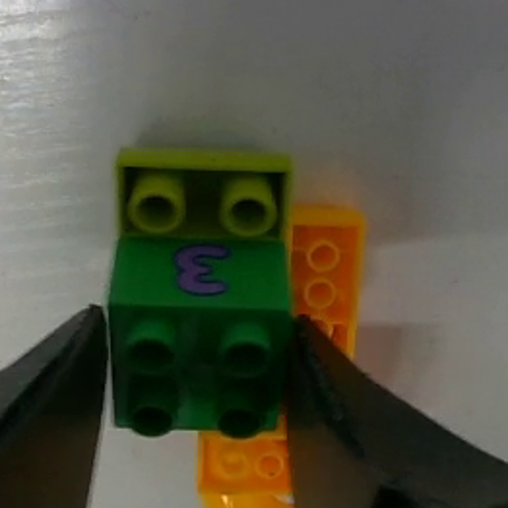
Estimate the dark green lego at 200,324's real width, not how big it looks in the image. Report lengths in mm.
30 mm

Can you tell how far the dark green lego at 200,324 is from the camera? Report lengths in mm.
128 mm

